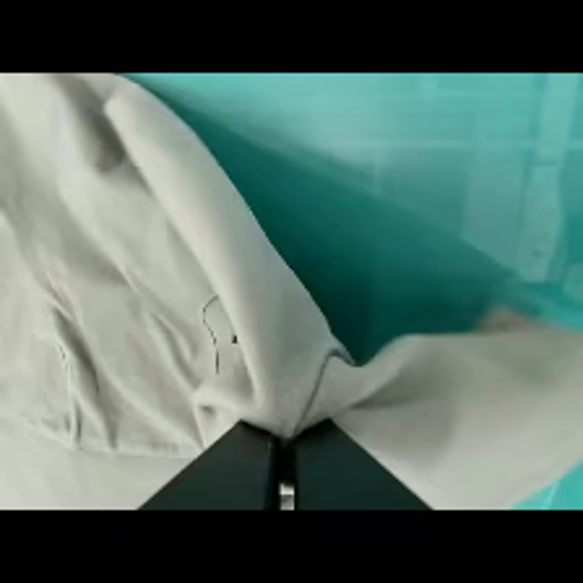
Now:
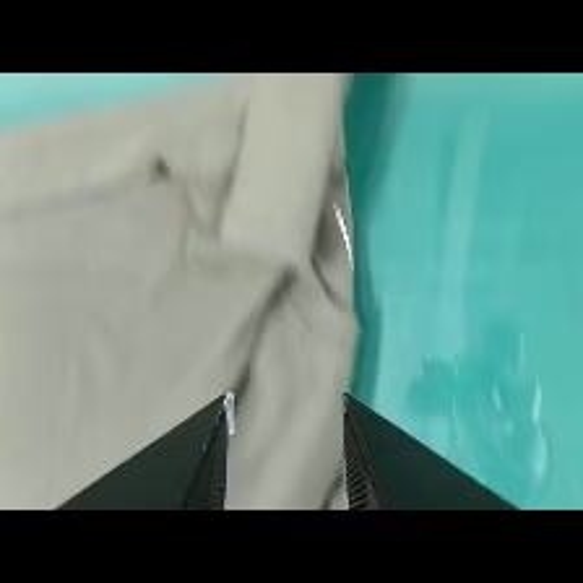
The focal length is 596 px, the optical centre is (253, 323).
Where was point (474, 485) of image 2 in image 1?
on the gripper
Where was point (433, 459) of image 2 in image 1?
on the gripper
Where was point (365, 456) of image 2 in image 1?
on the gripper
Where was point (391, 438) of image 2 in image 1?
on the gripper
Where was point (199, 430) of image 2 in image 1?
on the gripper
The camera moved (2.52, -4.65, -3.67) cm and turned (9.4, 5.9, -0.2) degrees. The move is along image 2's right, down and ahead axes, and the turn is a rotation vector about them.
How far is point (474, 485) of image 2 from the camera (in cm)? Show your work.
In image 1: it moves with the camera, so can't triangulate
Estimated depth ~ 11.0 cm
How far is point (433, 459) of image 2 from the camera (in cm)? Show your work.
In image 1: it moves with the camera, so can't triangulate
Estimated depth ~ 12.2 cm
